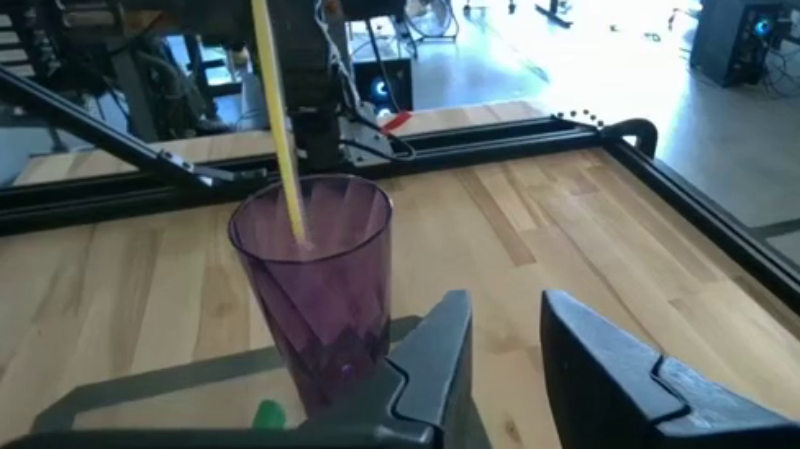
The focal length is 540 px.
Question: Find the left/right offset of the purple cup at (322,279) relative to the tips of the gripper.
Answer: Close to 85mm left.

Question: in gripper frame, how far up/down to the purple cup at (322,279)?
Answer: It's 66mm down in the gripper's frame.

